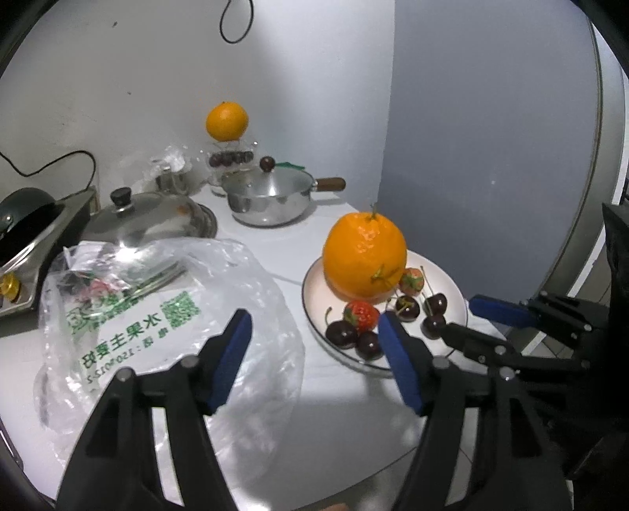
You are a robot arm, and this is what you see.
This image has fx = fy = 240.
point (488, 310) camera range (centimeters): 14.9
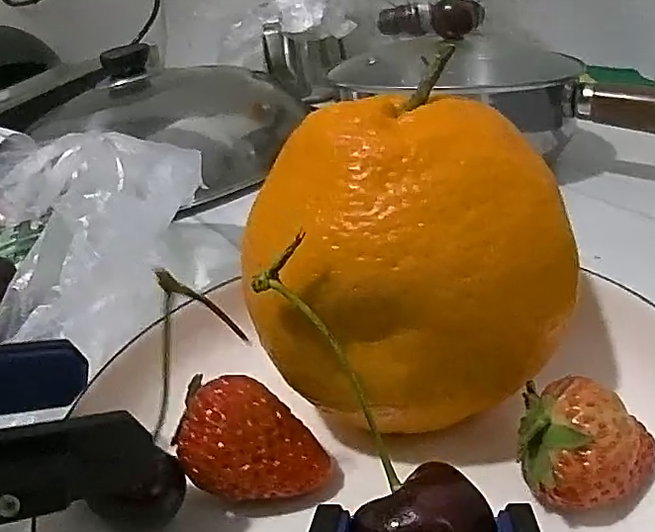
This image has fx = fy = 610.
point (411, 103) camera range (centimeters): 15.2
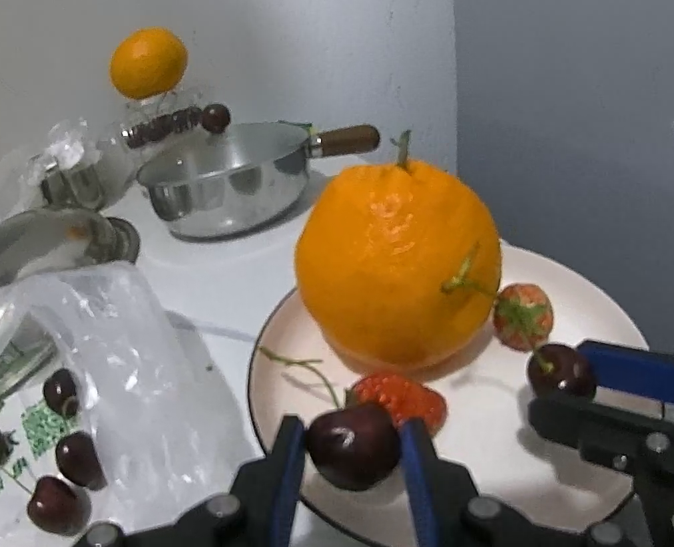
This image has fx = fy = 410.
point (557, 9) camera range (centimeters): 30.7
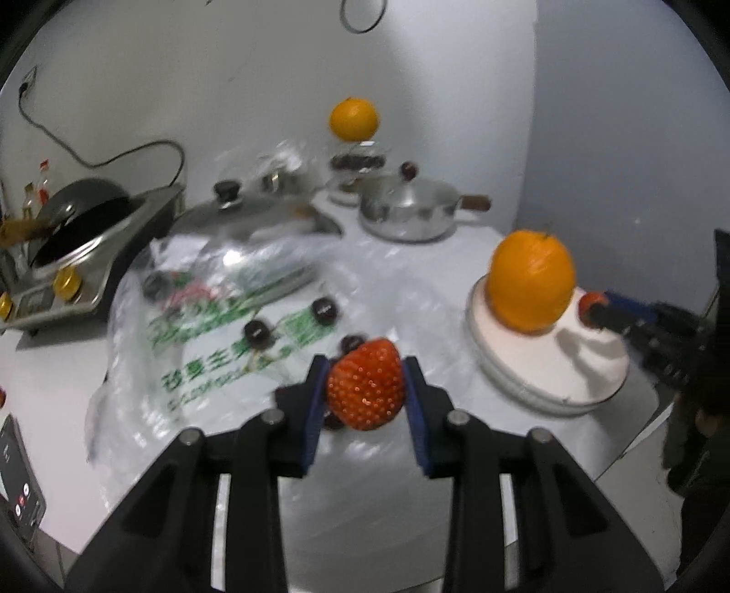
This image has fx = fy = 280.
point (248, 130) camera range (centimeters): 50.9
